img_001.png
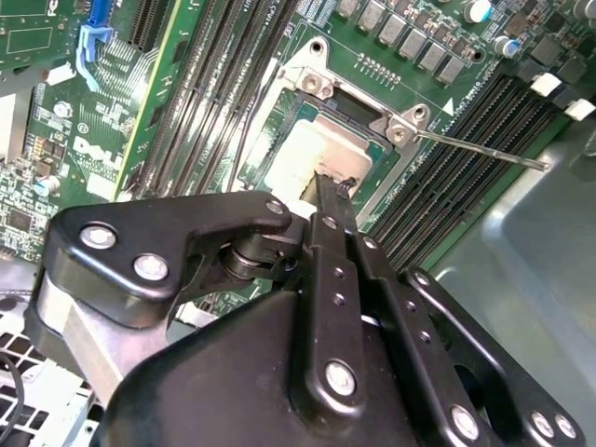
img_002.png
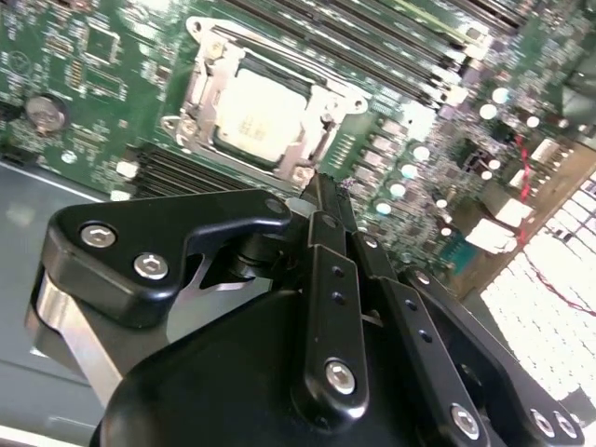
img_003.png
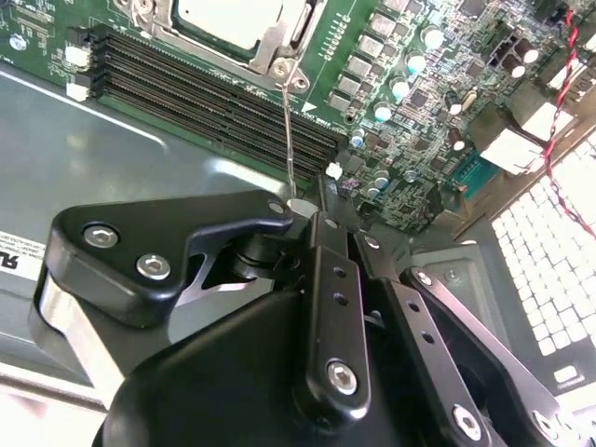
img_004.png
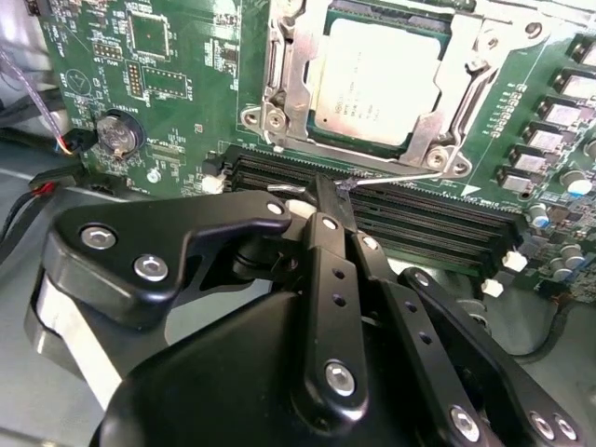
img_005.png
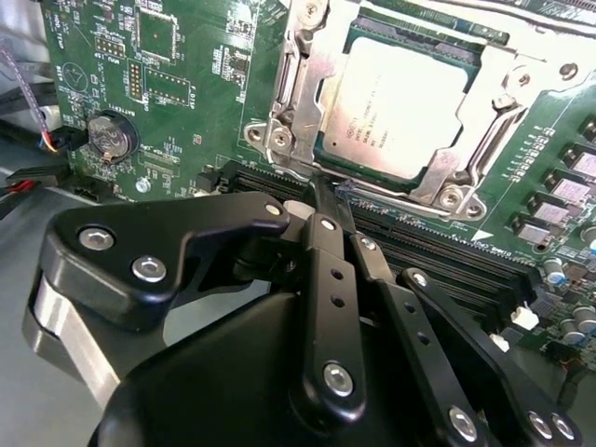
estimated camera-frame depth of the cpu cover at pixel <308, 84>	129 millimeters
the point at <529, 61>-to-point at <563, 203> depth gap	23 millimeters
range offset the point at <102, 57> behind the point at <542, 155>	23 millimeters
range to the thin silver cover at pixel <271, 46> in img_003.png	174 millimeters
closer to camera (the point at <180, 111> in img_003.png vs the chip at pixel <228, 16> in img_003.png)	the chip at pixel <228, 16> in img_003.png
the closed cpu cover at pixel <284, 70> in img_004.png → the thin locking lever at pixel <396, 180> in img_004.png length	69 millimeters
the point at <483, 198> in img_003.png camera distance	202 millimeters
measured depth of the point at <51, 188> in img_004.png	194 millimeters
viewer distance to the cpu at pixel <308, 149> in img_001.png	175 millimeters
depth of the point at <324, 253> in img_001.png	98 millimeters
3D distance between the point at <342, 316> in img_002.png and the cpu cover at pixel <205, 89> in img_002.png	163 millimeters
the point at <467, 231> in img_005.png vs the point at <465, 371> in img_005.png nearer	the point at <465, 371> in img_005.png
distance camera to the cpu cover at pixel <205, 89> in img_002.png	199 millimeters
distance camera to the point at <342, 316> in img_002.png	78 millimeters
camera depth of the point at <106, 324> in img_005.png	67 millimeters
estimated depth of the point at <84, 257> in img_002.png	67 millimeters
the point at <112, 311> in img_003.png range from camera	69 millimeters
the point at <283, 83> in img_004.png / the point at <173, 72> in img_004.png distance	51 millimeters
